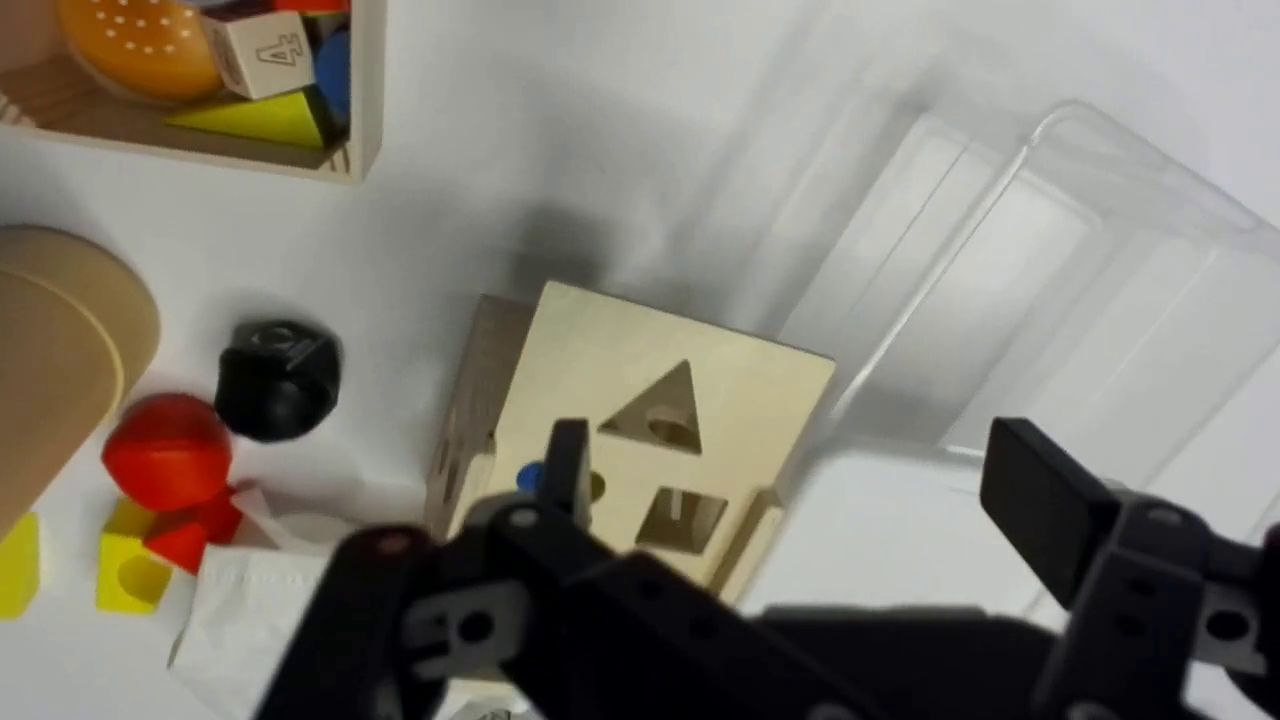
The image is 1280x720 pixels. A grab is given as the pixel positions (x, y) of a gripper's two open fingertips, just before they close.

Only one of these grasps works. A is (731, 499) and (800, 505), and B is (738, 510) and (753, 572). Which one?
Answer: A

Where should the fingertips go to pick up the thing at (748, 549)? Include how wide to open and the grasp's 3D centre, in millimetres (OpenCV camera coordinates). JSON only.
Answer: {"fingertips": [[703, 551], [789, 534]], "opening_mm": 40, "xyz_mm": [46, 82, 332]}

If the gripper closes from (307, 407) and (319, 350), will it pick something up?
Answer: No

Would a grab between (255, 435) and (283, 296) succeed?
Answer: Yes

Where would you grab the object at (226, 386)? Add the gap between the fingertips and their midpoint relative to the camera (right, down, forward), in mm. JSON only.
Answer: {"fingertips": [[212, 372], [355, 394]], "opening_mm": 70, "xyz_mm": [-191, 11, 389]}

